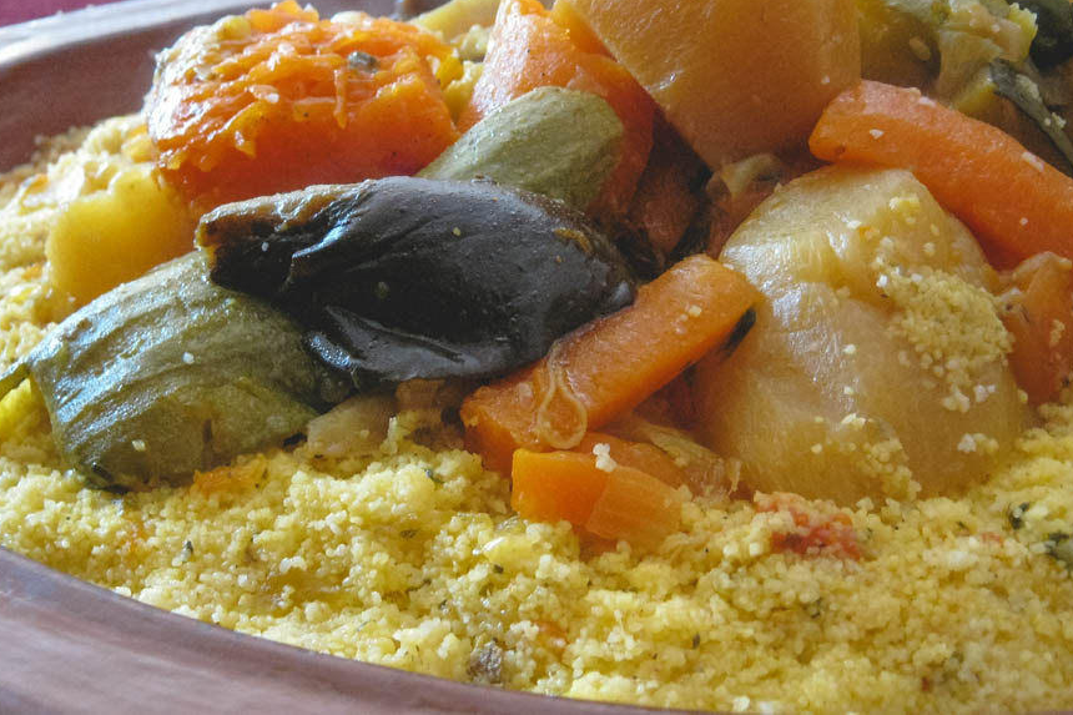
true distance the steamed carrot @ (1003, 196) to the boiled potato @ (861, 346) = 5.5 centimeters
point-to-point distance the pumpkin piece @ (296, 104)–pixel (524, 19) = 5.7 centimeters
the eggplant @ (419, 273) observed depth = 29.8 centimeters
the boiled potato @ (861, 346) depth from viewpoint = 29.3 centimeters
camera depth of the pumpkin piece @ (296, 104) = 34.2 centimeters
